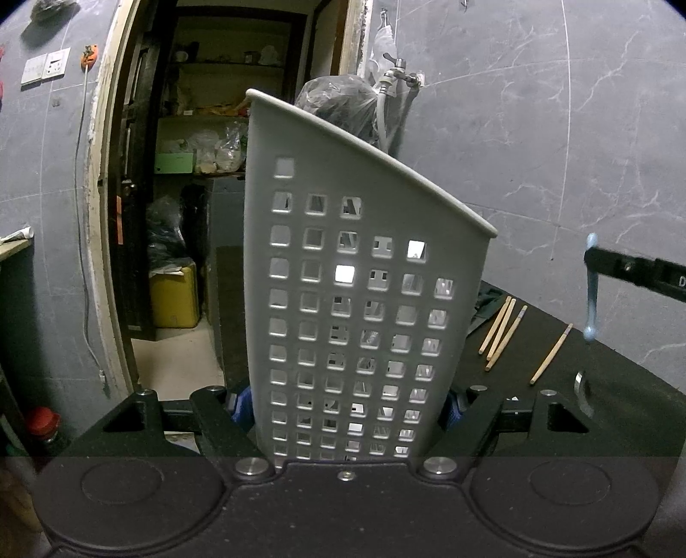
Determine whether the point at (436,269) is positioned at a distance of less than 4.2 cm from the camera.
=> No.
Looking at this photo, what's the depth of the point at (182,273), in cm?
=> Roughly 156.2 cm from the viewpoint.
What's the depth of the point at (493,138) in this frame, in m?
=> The point at (493,138) sits about 0.530 m away.
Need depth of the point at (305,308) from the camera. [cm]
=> About 9.0 cm from the camera.
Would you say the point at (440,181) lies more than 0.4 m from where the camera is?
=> Yes.
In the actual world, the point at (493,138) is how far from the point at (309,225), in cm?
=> 61.5 cm or so.
